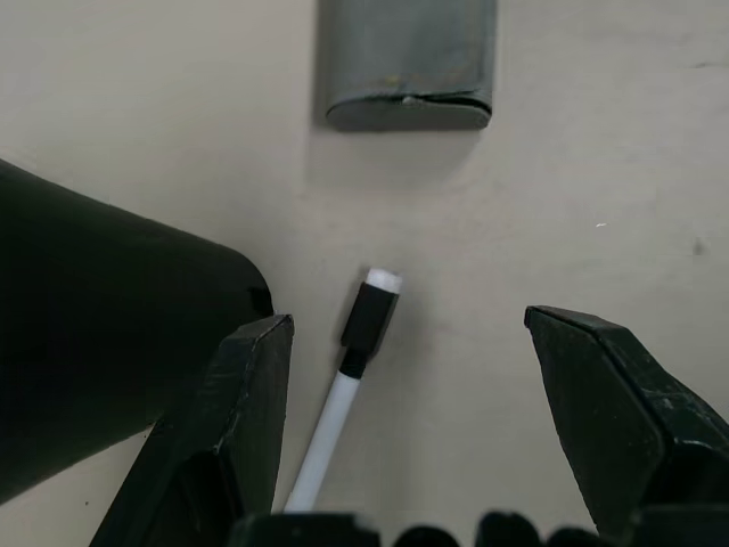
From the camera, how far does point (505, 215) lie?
0.16m

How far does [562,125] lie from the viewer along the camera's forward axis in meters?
0.16

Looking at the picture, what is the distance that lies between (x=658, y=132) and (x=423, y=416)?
12.8cm

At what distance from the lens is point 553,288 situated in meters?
0.16

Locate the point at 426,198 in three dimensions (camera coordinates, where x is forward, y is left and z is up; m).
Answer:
(0.166, -0.022, 0.028)

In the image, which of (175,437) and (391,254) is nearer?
(175,437)

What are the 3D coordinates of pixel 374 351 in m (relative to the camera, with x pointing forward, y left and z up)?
(0.156, -0.003, -0.026)

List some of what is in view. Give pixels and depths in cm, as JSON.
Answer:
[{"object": "white marker", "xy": [347, 372], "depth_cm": 16.2}]

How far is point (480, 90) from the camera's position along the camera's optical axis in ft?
0.47

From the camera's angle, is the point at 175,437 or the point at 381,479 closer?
the point at 175,437

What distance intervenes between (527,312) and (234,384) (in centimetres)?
7.5

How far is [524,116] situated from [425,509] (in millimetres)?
148

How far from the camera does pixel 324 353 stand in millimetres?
174

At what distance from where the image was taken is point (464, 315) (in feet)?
0.54

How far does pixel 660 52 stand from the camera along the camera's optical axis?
15.0cm

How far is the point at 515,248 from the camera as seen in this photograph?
0.524 ft

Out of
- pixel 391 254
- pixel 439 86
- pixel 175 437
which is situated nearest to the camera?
pixel 175 437

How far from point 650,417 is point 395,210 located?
118 mm
